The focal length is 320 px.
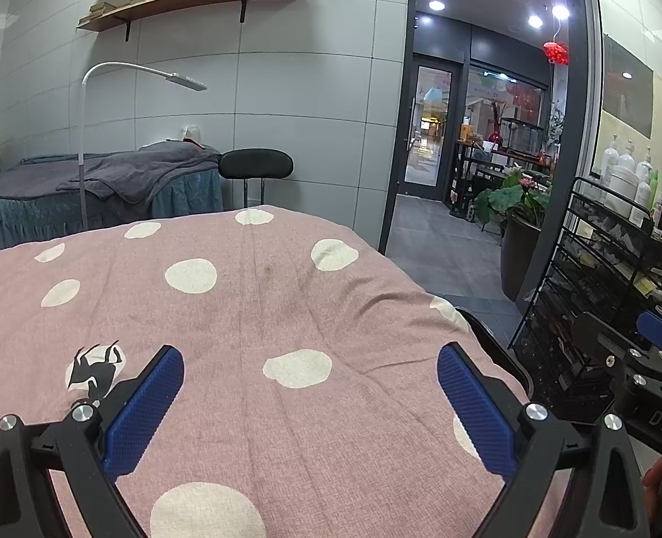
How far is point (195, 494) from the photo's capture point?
0.142 metres

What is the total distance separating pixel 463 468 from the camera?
161mm

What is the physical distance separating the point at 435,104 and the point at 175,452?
469.1 cm

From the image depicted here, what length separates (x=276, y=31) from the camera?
1.091 m

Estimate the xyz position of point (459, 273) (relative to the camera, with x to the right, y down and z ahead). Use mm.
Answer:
(1044, 41, 2431)

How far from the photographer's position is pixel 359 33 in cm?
107.9

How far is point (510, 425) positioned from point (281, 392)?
21.4 centimetres

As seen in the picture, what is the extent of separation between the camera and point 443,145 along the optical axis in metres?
4.102

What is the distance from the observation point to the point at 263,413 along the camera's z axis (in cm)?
21.9

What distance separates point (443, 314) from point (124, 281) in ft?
1.288

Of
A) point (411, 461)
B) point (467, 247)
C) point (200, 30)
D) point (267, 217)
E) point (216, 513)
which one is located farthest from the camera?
point (467, 247)

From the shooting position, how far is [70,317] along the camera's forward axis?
0.903 ft

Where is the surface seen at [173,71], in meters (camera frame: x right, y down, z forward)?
(-0.762, -0.967, 1.184)

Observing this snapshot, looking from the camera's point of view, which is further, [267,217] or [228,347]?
[267,217]

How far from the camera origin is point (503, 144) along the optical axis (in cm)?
383.5

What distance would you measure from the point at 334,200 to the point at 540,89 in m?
4.620

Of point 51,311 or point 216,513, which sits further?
point 51,311
